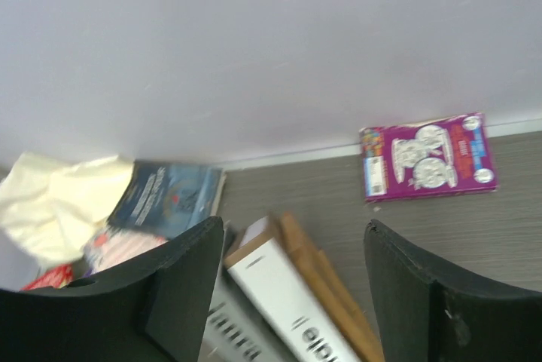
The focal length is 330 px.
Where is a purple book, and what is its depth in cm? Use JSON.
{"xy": [427, 157], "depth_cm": 52.4}
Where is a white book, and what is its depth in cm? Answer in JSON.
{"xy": [263, 271], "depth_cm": 27.2}
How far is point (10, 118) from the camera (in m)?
0.545
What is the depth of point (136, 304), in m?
0.072
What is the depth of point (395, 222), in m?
0.526
